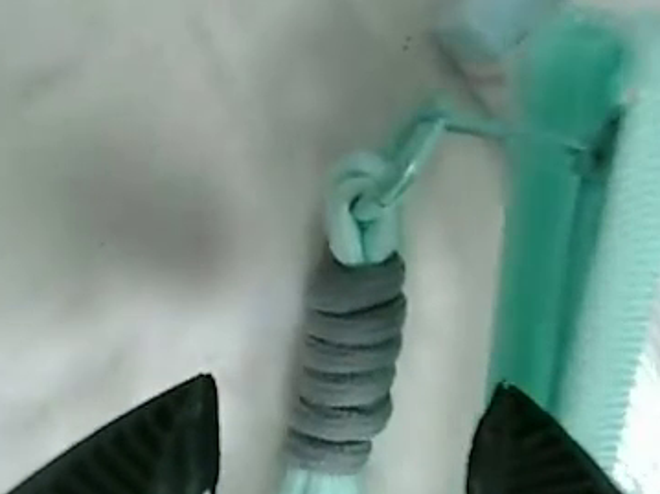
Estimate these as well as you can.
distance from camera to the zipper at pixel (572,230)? Approx. 14.1 cm
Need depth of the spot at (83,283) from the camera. Approx. 14.5 cm
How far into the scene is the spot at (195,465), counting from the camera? Approx. 12.3 cm
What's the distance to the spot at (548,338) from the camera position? Approx. 14.3 cm
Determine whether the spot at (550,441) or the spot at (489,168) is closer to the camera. The spot at (550,441)
